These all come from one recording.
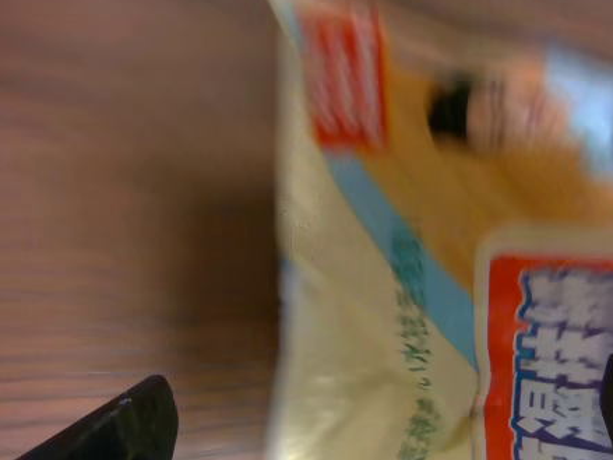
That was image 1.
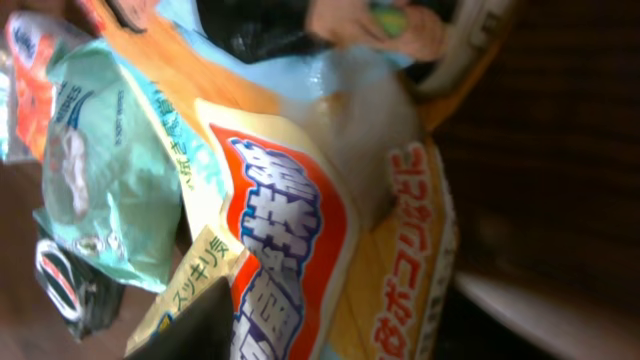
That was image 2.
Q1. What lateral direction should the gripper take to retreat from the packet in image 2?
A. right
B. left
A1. A.

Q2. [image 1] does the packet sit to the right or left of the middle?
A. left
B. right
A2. B.

